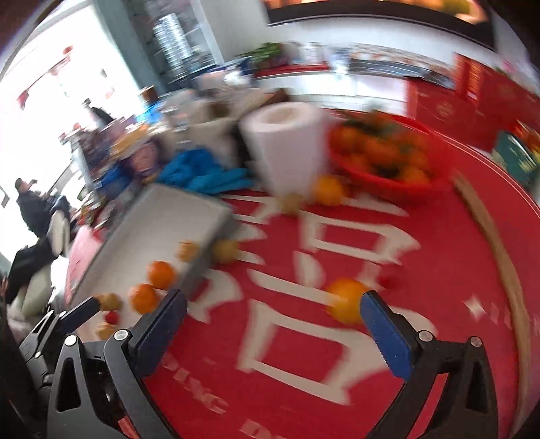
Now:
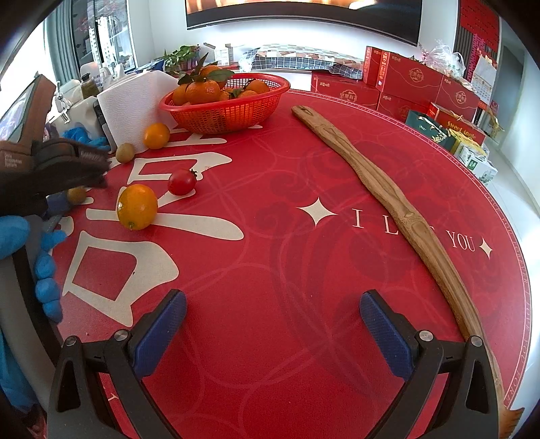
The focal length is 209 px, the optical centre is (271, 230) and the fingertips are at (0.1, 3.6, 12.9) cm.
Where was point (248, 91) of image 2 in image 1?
[419, 153]
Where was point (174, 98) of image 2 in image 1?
[343, 144]
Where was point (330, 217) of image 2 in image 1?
[482, 314]
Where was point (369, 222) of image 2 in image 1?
[499, 316]
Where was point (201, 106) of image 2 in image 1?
[396, 182]
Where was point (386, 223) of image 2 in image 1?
[507, 316]
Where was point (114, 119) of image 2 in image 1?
[276, 163]
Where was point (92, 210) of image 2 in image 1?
[265, 276]
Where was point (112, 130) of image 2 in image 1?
[272, 173]
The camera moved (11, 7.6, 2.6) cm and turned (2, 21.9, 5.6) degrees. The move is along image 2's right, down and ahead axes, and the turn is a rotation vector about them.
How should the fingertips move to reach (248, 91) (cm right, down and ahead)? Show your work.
Same point in image 1: (419, 153)
Lens distortion: too large to triangulate
Estimated depth: about 22.0 cm
Right of the camera: about -2.9 cm
Down from the camera: about -17.5 cm
From the fingertips = (right, down, depth) - fingertips = (-2.9, -17.5, 22.0) - (0.1, 3.6, 12.9) = (-3.0, -21.1, 9.1) cm
Would the fingertips close on that exact spot? no
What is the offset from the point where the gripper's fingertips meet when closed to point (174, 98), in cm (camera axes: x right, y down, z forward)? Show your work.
Same point in image 1: (343, 144)
Lens distortion: too large to triangulate
Estimated depth: about 21.3 cm
Right of the camera: about -12.9 cm
Down from the camera: about -17.4 cm
From the fingertips = (right, down, depth) - fingertips = (-12.9, -17.4, 21.3) - (0.1, 3.6, 12.9) = (-13.0, -21.0, 8.4) cm
Would the fingertips close on that exact spot? no
